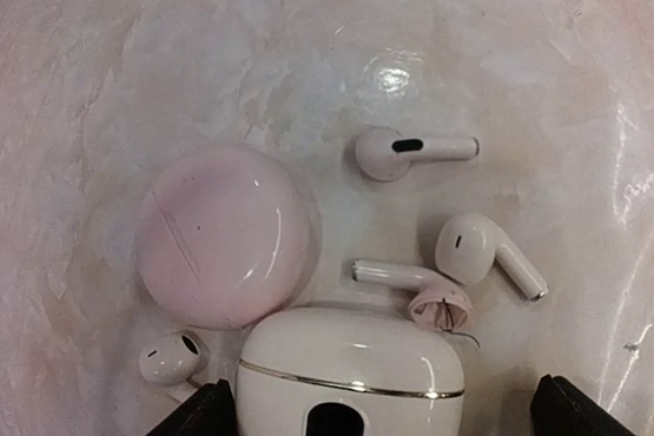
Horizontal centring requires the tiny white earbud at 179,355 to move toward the right.
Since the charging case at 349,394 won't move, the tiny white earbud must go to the right in the image to meet it.
